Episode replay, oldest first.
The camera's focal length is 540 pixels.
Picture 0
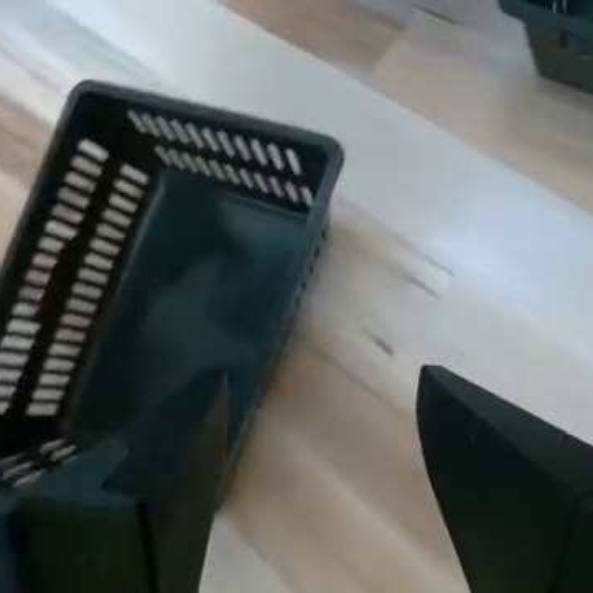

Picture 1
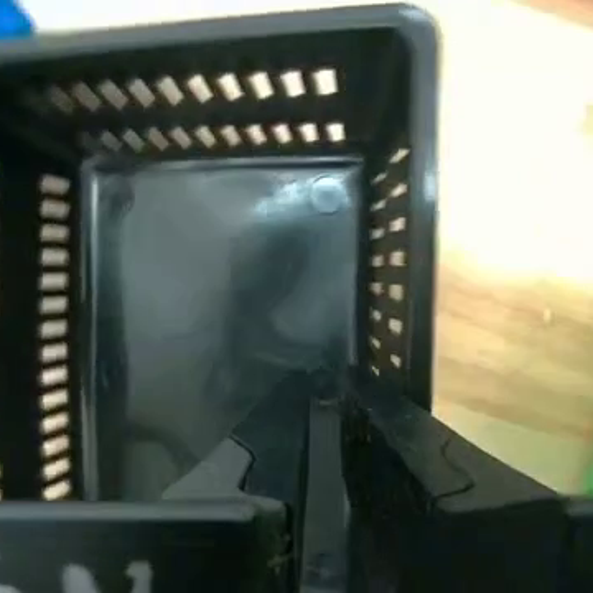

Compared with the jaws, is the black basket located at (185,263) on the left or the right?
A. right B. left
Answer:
B
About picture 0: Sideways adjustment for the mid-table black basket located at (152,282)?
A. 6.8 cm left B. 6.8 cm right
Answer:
A
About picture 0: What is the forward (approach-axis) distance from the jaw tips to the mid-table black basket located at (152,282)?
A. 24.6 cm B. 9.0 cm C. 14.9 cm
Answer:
C
